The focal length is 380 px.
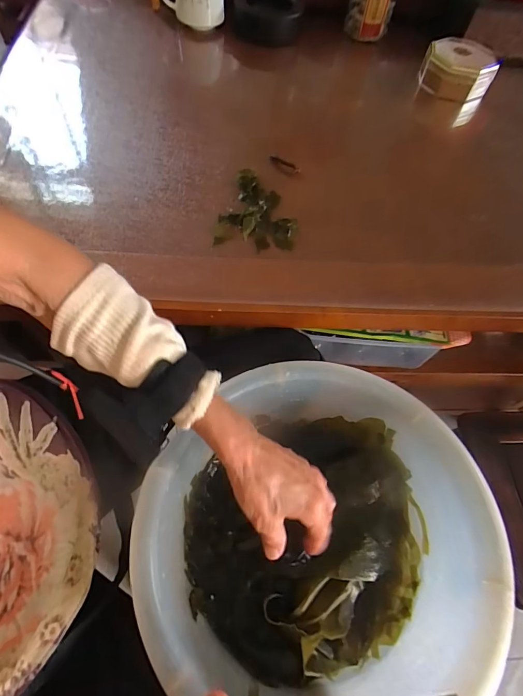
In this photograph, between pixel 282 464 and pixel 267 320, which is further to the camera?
pixel 267 320

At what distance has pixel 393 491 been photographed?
42.4 centimetres

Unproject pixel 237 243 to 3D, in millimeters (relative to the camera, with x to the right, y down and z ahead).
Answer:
(-29, -130, 470)

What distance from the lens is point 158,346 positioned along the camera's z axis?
28.0 centimetres

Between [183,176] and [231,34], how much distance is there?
0.443m

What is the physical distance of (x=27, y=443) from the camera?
33.5 centimetres

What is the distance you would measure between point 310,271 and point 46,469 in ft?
1.113

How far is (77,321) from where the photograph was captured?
267 millimetres

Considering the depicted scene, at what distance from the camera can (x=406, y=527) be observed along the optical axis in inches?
16.71

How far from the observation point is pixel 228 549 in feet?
1.307

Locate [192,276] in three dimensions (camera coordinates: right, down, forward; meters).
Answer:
(-0.080, -0.082, 0.438)

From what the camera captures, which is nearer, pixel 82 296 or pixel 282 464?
pixel 82 296

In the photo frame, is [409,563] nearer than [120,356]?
No

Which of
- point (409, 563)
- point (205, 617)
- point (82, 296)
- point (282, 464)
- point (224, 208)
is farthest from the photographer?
point (224, 208)

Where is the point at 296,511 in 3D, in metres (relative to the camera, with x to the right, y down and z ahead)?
(0.028, 0.133, 0.306)

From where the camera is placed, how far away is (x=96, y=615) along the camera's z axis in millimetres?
369

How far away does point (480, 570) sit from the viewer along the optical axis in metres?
0.334

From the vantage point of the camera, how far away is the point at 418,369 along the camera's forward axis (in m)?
0.631

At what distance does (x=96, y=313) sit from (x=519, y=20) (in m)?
0.971

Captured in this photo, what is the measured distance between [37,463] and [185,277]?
0.777 feet

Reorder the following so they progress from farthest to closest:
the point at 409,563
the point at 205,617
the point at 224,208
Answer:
1. the point at 224,208
2. the point at 409,563
3. the point at 205,617

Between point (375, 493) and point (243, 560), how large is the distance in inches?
6.41

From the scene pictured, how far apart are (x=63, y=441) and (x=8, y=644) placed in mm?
158
